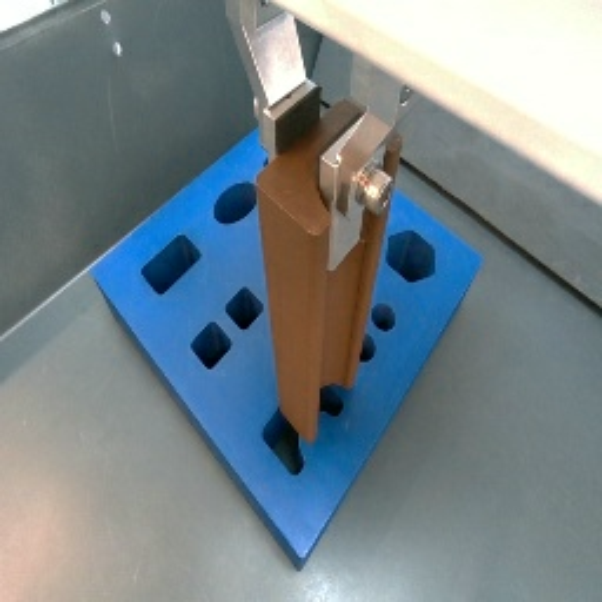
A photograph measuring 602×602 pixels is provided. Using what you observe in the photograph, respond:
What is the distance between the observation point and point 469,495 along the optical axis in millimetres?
271

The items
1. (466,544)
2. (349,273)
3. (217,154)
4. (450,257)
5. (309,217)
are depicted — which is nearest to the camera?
(309,217)

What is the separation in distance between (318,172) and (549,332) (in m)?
0.312

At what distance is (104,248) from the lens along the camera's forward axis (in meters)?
0.362

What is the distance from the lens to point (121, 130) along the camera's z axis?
0.336 m

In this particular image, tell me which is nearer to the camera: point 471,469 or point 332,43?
point 471,469

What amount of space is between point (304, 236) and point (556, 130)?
0.070 meters

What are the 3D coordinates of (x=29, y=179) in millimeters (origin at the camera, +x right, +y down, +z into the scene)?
(-216, -74, 296)

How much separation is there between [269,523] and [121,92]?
0.974ft

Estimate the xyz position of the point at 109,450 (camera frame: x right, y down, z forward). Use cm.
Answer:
(-14.1, 8.6, 27.8)

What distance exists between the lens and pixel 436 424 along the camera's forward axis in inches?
11.55

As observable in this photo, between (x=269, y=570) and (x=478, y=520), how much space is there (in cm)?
15.2

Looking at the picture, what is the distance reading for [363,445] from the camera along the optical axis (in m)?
0.235

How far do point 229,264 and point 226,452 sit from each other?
0.115 meters

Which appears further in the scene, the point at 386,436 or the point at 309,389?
the point at 386,436

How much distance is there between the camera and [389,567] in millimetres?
249

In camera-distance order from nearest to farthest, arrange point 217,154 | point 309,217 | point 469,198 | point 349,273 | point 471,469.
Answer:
point 309,217 < point 349,273 < point 471,469 < point 469,198 < point 217,154

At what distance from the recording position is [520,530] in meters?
0.261

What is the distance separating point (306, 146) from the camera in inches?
5.12

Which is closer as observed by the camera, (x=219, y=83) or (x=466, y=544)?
(x=466, y=544)

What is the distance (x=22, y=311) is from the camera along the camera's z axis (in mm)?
324

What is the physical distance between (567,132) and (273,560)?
0.822ft

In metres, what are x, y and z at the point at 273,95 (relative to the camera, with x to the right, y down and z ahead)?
(-0.007, -0.052, 0.122)
